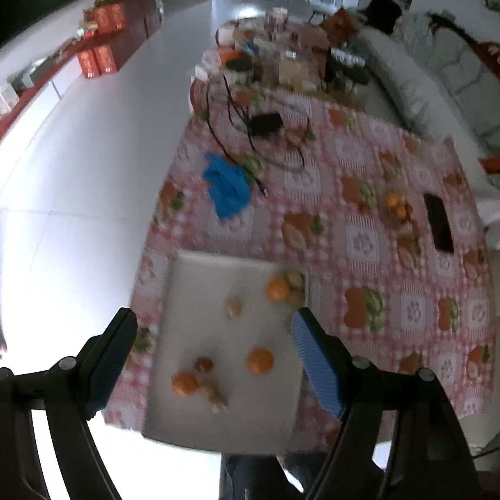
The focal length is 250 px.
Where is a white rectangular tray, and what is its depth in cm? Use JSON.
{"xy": [256, 422], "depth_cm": 29.9}
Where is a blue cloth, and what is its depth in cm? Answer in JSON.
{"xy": [229, 192], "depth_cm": 43.6}
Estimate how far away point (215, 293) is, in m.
0.378
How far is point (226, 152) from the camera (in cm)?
48.8
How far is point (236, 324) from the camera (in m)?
0.359
